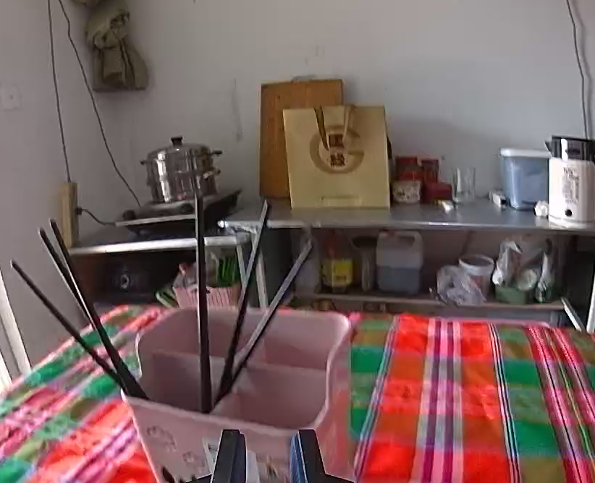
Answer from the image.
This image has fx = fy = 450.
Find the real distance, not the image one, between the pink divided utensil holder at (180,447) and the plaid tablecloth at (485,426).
About 28 centimetres
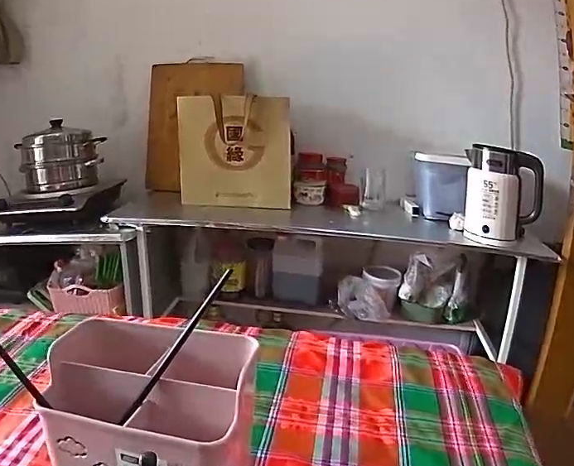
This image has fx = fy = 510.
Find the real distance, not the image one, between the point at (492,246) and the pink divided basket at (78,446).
About 114 centimetres
